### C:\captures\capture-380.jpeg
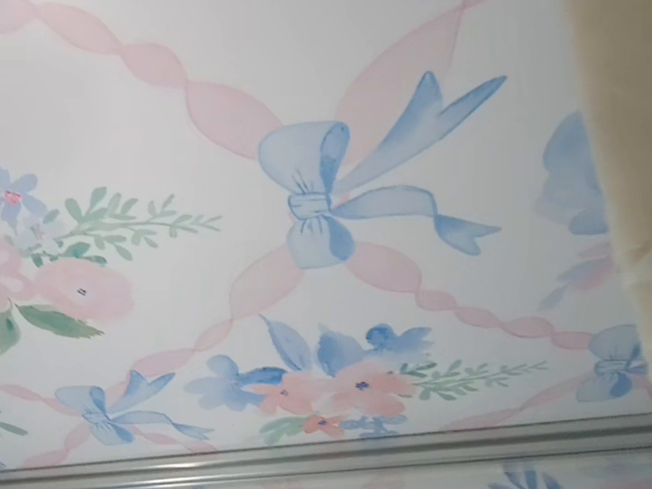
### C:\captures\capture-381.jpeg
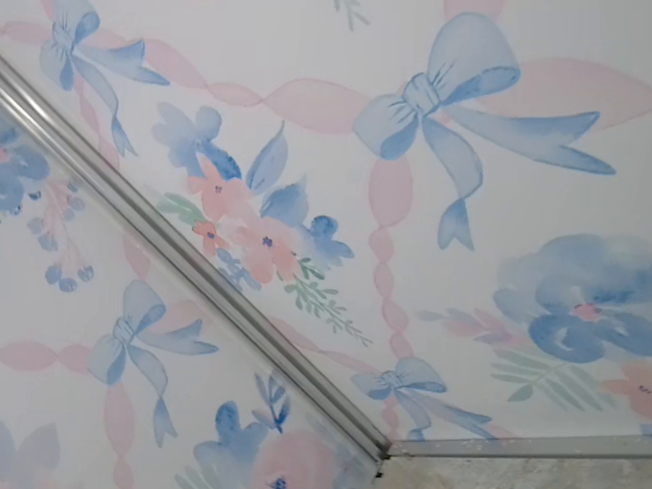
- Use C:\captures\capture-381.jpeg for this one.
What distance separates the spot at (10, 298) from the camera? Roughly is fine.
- The camera is 27 inches from the spot at (10, 298).
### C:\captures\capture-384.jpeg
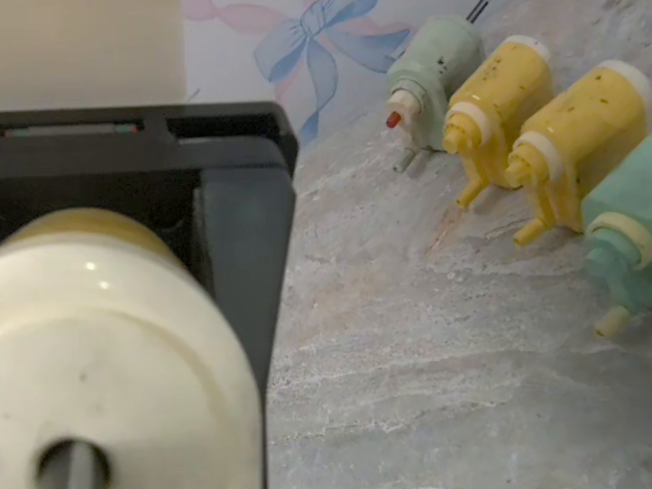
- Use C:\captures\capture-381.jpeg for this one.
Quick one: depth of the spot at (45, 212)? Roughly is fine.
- Around 29 inches.
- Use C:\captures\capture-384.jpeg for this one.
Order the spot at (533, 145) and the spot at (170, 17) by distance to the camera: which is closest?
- It looks like the spot at (170, 17) is nearer.
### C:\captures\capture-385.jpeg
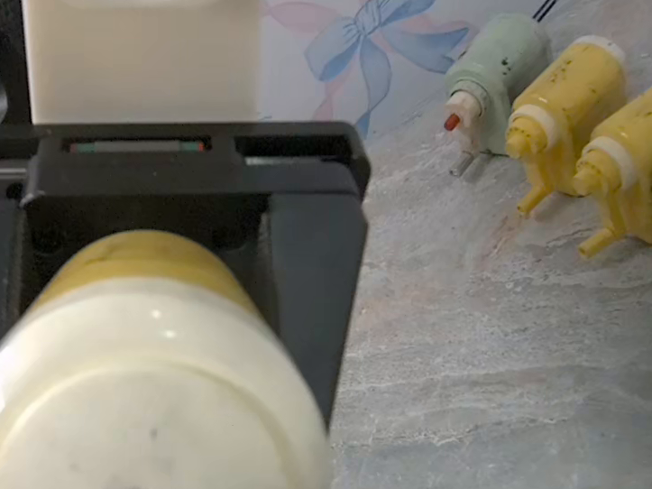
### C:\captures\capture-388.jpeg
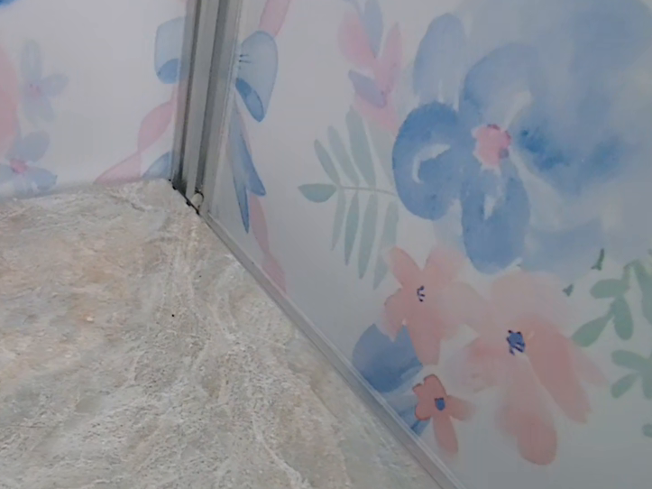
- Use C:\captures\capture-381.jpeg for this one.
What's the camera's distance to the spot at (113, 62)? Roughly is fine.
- It's about 26 inches away.
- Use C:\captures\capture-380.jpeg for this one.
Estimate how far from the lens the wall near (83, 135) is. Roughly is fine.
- It's about 16 inches away.
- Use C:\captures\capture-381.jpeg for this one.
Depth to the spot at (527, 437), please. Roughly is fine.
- Its depth is about 30 inches.
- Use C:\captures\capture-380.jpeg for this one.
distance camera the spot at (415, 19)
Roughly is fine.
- The camera is 16 inches from the spot at (415, 19).
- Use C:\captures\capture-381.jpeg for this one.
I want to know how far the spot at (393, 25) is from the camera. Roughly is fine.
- Somewhere near 20 inches.
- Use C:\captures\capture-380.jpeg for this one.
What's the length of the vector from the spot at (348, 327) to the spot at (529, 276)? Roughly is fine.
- Roughly 6 inches in a straight line.
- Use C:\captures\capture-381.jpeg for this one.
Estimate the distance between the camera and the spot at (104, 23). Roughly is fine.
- About 25 inches from the camera.
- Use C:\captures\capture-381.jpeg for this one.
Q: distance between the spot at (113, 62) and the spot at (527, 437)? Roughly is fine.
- Estimated: 24 inches.
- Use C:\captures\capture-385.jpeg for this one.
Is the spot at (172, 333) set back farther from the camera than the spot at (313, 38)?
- No.
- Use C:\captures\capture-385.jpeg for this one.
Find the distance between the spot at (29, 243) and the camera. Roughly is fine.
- 4 inches.
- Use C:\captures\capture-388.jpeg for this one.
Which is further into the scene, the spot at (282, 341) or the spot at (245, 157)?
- The spot at (245, 157) is further.
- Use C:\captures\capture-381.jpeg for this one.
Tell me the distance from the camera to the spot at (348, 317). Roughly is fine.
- Its depth is about 31 inches.
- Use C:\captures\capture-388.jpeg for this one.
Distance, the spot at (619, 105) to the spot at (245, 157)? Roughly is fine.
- That's roughly 12 inches.
